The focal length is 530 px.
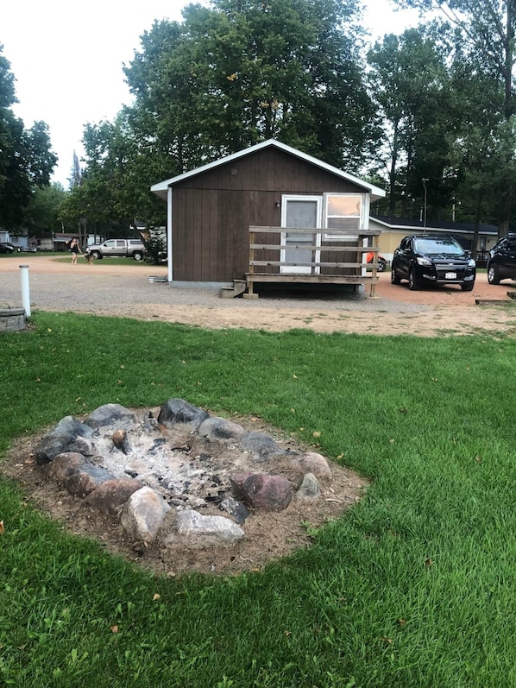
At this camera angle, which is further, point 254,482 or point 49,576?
point 254,482

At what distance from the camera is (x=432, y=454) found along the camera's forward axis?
3340mm

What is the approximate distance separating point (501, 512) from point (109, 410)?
2.54 m

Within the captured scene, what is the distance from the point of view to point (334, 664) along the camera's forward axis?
1.72 meters

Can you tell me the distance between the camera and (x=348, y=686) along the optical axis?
1.64m

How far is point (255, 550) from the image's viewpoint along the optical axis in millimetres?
2352

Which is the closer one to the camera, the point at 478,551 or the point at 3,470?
the point at 478,551

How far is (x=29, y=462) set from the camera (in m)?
3.13

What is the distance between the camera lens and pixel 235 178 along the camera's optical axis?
13.6 meters

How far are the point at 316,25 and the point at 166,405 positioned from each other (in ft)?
97.1

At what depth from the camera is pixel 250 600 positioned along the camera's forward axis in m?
2.00

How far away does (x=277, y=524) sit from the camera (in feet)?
8.38

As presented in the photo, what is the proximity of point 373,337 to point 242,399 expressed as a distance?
12.1 ft

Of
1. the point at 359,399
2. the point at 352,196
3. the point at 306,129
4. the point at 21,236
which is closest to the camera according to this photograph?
the point at 359,399

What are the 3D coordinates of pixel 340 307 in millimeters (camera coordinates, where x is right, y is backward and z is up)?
(1761, -11297, 774)

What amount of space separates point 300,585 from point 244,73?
2623 cm

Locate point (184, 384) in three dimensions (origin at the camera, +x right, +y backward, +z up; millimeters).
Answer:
(-673, -4820, -370)

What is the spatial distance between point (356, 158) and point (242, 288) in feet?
78.1

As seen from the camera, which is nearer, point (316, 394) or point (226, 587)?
point (226, 587)

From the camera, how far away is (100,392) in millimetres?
4504

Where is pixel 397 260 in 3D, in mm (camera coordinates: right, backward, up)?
(4564, -17312, 2741)

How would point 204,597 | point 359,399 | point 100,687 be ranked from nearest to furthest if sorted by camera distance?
point 100,687, point 204,597, point 359,399

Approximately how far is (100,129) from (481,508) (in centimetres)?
4097
